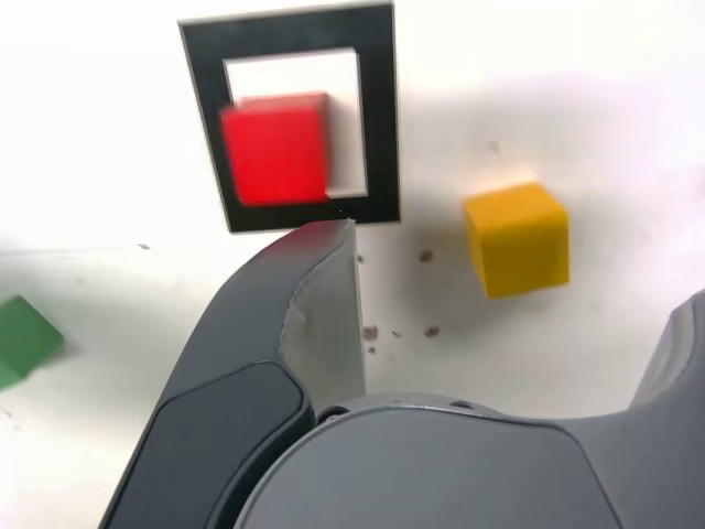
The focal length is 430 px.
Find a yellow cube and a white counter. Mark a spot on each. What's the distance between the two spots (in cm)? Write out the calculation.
Yellow cube: pixel (516, 238), depth: about 19.7 cm
White counter: pixel (574, 99), depth: about 20.4 cm
Gap in the image plane: about 7.4 cm
Depth gap = 20.4 - 19.7 = 0.7 cm
Straight-line distance = sqrt(gap in the image plane^2 + depth gap^2) = sqrt(7.4^2 + 0.7^2) = 7.4 cm
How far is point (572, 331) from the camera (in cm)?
27.2
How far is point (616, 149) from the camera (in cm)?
21.5
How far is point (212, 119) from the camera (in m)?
0.214
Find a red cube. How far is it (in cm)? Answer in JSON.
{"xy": [275, 149], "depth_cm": 17.9}
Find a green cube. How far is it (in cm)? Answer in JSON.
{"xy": [23, 342], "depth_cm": 26.3}
